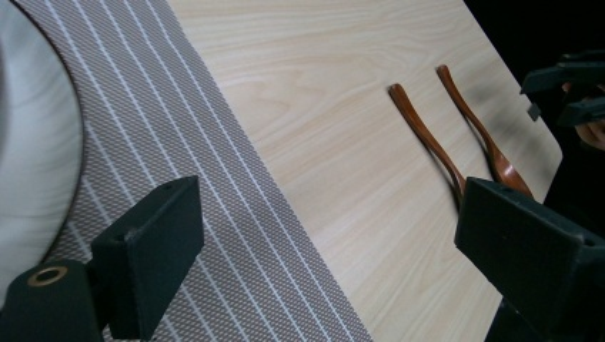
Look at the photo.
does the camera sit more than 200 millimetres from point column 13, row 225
No
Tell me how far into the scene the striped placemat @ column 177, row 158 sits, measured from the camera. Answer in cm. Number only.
16.9
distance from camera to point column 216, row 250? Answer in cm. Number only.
16.3
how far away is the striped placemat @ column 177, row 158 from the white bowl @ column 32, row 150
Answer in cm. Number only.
6.1
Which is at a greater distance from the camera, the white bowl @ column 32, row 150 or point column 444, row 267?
point column 444, row 267
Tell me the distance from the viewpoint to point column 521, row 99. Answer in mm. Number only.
484
